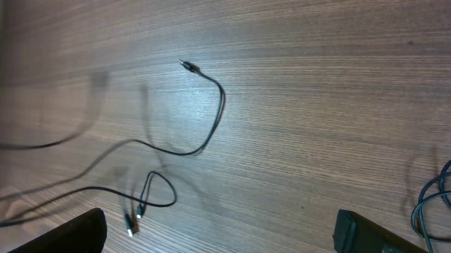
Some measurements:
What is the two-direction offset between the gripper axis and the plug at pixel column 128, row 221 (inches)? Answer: 7.1 in to the left; 10.3 in down
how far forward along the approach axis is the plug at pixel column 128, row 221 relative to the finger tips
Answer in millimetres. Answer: 262 mm
